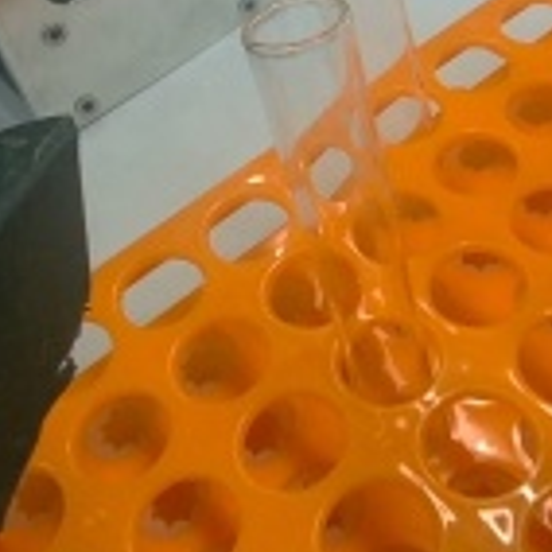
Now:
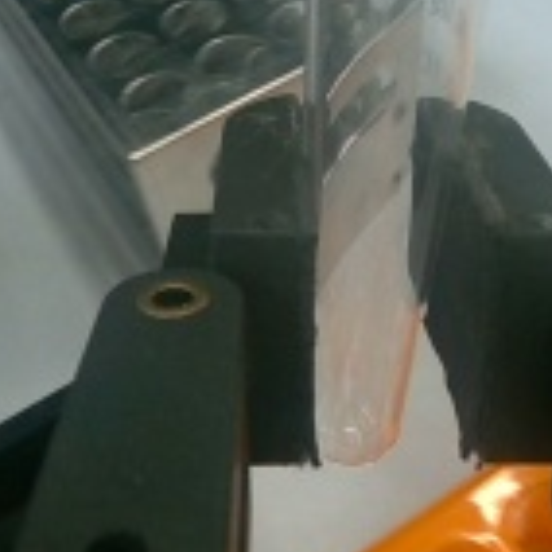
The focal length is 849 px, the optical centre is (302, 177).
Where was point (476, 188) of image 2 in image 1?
moved
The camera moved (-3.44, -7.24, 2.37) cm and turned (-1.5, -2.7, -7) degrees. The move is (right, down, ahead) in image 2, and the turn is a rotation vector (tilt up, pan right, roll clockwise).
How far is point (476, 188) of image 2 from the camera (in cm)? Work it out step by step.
Match in image 1: it moved, so can't triangulate
Depth by eye ≈ 7.9 cm
